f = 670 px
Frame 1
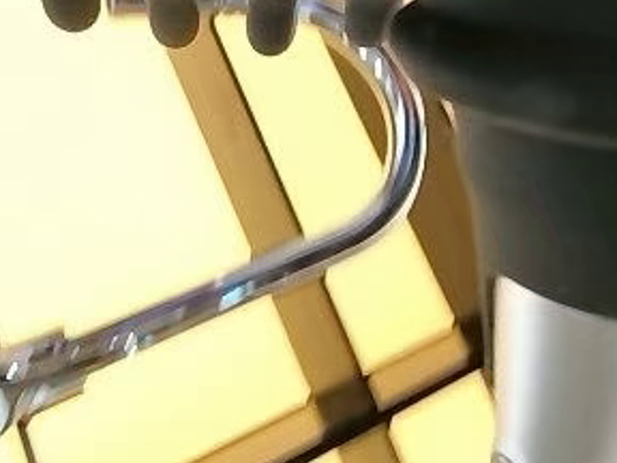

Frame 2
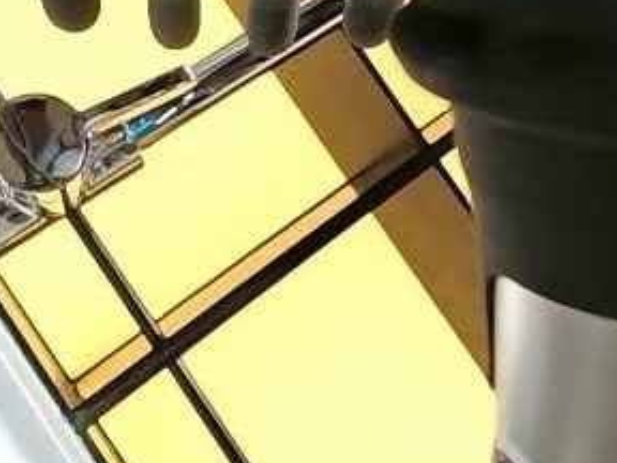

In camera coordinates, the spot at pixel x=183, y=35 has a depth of 19.3 cm.
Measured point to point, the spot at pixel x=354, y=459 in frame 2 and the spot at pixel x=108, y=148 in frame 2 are 40.8 cm apart.
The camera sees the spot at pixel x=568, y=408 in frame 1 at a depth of 8.0 cm.
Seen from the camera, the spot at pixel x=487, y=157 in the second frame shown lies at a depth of 6.9 cm.
